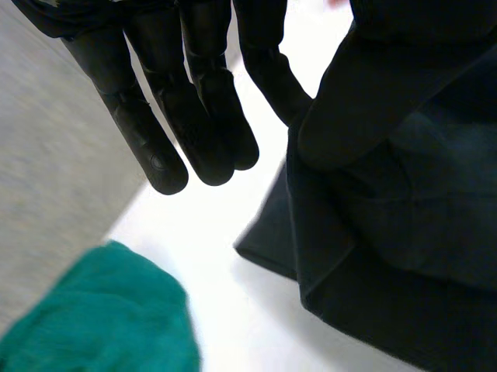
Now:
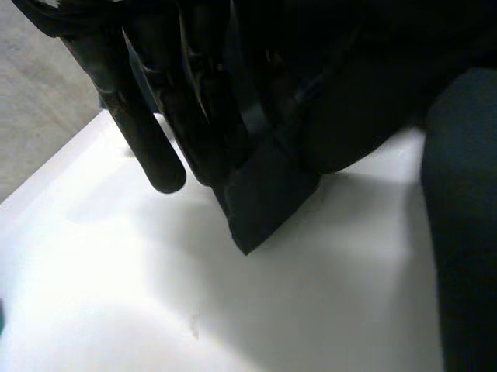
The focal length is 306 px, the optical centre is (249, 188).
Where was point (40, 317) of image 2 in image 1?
[207, 293]
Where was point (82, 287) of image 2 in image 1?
[226, 280]
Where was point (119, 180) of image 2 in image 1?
[229, 210]
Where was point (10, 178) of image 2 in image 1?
[135, 184]
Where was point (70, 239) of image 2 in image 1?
[208, 248]
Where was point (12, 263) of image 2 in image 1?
[174, 258]
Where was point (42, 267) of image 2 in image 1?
[196, 264]
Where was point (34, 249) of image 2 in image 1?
[185, 251]
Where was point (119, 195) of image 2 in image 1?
[233, 223]
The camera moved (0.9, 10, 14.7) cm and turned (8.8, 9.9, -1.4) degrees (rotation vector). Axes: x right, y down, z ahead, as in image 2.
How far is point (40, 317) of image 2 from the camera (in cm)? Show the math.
Match in image 1: (207, 293)
Lens distortion: small
Corrected for the turn = (207, 293) rotated by (-8.8, -9.9, 1.4) degrees = (143, 353)
Shift in x = 143 − 40 = 103 px
Pixels from centre = 143 − 249 = -106 px
Depth = (focal length × move right − pixels from centre × move ahead) ÷ shift = (306 × 0.9 − (-106) × 14.7) ÷ 103 = (275.4 − (-1558.2)) ÷ 103 = 1833.6 ÷ 103 = 17.8 cm
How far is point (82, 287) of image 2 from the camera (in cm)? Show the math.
Match in image 1: (226, 280)
Lens distortion: small
Corrected for the turn = (226, 280) rotated by (-8.8, -9.9, 1.4) degrees = (165, 337)
Shift in x = 165 − 82 = 83 px
Pixels from centre = 165 − 249 = -84 px
Depth = (focal length × move right − pixels from centre × move ahead) ÷ shift = (306 × 0.9 − (-84) × 14.7) ÷ 83 = (275.4 − (-1234.8)) ÷ 83 = 1510.2 ÷ 83 = 18.2 cm
